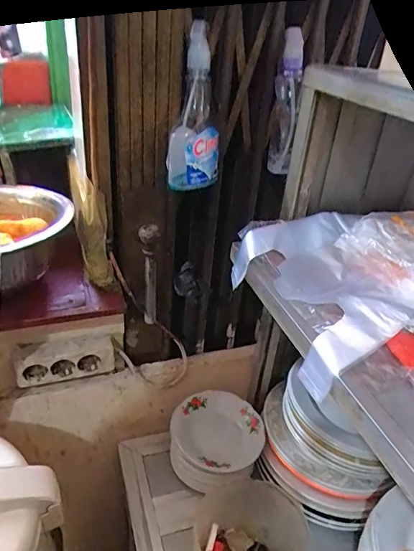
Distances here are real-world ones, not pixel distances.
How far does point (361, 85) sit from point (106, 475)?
774 millimetres

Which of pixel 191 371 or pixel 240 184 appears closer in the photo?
pixel 240 184

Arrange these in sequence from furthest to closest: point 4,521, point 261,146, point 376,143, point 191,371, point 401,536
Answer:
point 191,371 → point 261,146 → point 376,143 → point 401,536 → point 4,521

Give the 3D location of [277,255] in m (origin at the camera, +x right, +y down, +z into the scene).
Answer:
(0.090, -0.026, 0.554)

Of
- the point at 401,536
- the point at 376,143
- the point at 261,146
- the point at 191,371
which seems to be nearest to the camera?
the point at 401,536

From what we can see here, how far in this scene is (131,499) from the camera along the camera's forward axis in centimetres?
70.5

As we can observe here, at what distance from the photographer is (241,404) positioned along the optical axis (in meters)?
0.771

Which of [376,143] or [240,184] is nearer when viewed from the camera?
[376,143]

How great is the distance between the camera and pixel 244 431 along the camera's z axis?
740 mm

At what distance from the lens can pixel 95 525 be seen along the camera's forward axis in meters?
0.848

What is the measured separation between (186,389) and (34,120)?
58.9 centimetres

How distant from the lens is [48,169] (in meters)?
0.811

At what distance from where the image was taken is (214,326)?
2.750ft

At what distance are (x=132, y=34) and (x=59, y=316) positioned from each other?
0.383m

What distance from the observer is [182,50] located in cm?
54.9

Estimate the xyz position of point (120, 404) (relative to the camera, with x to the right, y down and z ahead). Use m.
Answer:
(-0.158, 0.235, 0.786)

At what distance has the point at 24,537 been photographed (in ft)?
1.608

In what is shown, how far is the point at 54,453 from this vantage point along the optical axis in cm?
77.7

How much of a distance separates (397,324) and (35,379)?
546 mm

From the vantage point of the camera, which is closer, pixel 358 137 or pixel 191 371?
pixel 358 137

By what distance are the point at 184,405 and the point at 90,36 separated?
0.568m

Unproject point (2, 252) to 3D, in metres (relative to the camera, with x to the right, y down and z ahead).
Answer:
(-0.247, -0.027, 0.521)

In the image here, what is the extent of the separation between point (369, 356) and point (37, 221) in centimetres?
53.6
